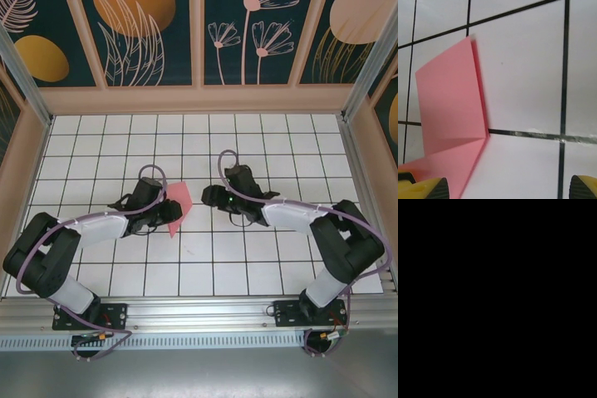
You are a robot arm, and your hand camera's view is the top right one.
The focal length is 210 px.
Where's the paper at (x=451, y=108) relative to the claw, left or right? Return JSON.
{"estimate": "left"}
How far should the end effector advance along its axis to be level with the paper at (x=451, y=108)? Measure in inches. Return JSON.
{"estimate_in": 4.9}
